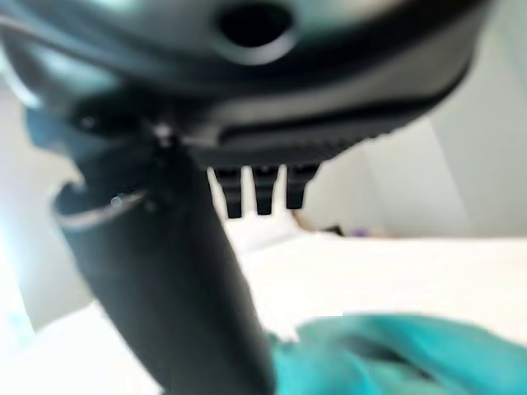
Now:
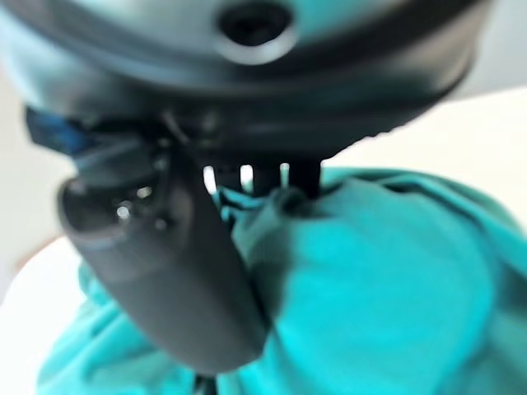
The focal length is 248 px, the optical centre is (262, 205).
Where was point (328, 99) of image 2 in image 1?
on the gripper
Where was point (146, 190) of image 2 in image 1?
moved
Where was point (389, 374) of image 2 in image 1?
out of view
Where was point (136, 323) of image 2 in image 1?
moved
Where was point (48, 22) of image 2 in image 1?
moved
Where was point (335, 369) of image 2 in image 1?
out of view
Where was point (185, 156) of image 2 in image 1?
on the gripper
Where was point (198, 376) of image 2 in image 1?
out of view
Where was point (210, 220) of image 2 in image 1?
on the gripper
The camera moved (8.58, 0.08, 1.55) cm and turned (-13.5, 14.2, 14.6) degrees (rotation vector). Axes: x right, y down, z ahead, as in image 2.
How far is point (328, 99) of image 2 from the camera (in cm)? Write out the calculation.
Match in image 1: it moves with the camera, so can't triangulate
Depth ≈ 5.6 cm
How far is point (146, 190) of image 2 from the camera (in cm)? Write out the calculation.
Match in image 1: it moved, so can't triangulate
Depth ≈ 5.8 cm
